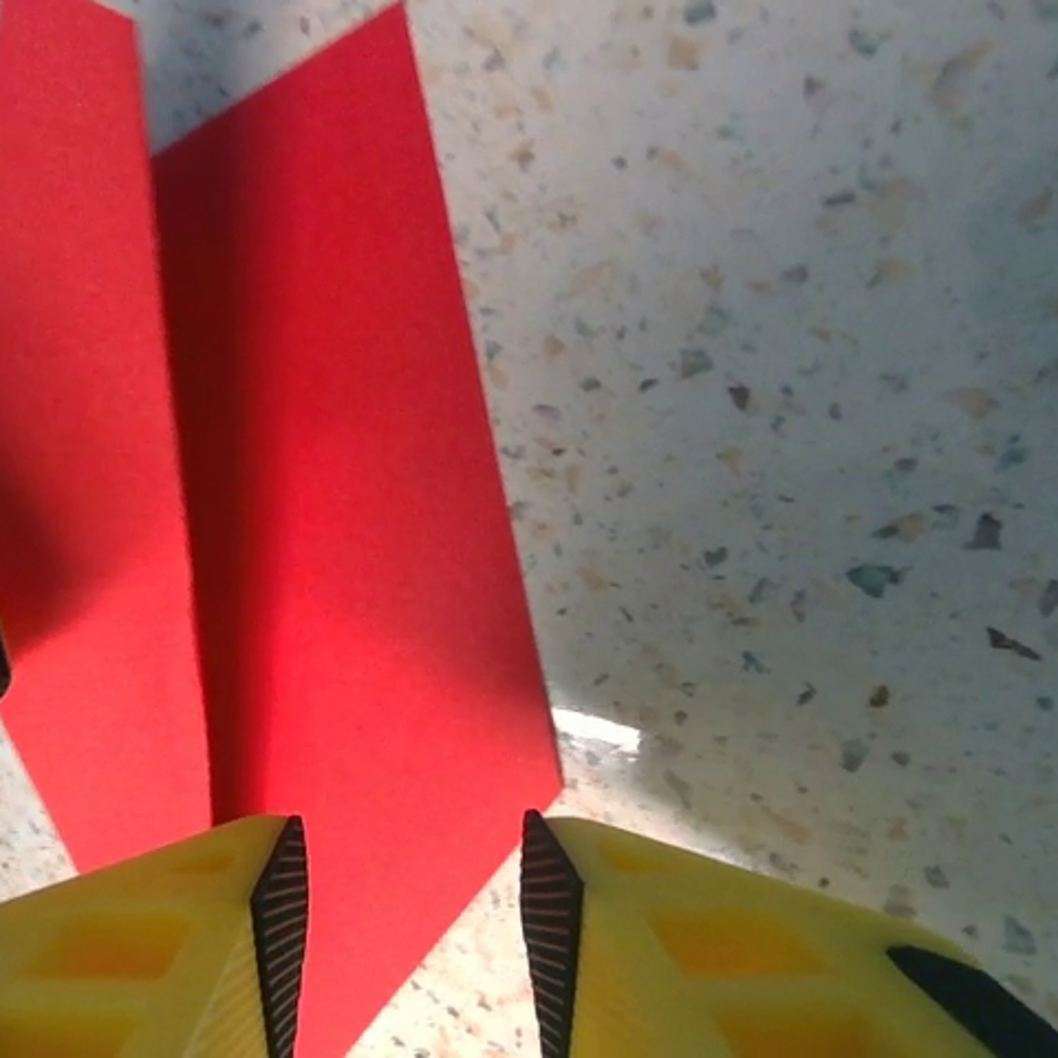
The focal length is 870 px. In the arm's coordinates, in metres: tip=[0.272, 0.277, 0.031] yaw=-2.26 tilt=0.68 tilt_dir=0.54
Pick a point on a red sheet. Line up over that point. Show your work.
Red sheet: at (366, 655)
Where the gripper would land: (523, 771)
Gap right in the image ≈ -0.025 m
Gap up in the image ≈ 0.010 m
Image right, in the arm's axes = (cos(yaw), sin(yaw)) = (cos(-2.26), sin(-2.26)) = (-0.636, -0.772)
Image up, in the arm's axes = (-sin(yaw), cos(yaw)) = (0.772, -0.636)
Move = gap right * image right + gap up * image up = -0.025 * (-0.636, -0.772) + 0.010 * (0.772, -0.636) = (0.024, 0.013) m
Goal = tip + move = (0.272, 0.277) + (0.024, 0.013) = (0.296, 0.290) m
Length of the move = sqrt(0.024^2 + 0.013^2) = 0.027 m
Lined up before moving (within 0.02 m)? 0.027 >= 0.02, so no
